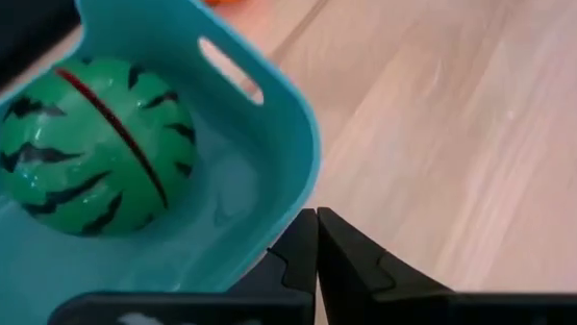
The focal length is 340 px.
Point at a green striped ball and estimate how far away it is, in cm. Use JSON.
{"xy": [98, 147], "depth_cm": 9.8}
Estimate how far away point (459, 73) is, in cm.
17.9
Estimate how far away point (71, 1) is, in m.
0.157
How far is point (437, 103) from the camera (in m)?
0.173
